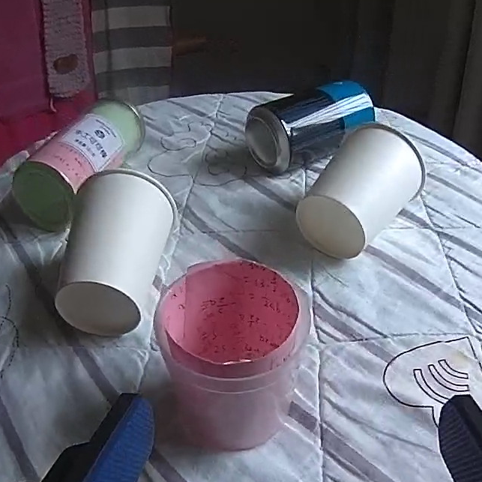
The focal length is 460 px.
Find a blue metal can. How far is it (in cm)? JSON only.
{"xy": [287, 133], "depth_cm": 36.3}
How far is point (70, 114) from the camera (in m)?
1.002
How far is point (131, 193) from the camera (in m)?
0.266
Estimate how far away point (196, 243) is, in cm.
32.3
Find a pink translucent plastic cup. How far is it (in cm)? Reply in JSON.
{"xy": [233, 325], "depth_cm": 19.8}
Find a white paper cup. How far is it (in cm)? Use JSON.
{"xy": [124, 217], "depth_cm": 25.6}
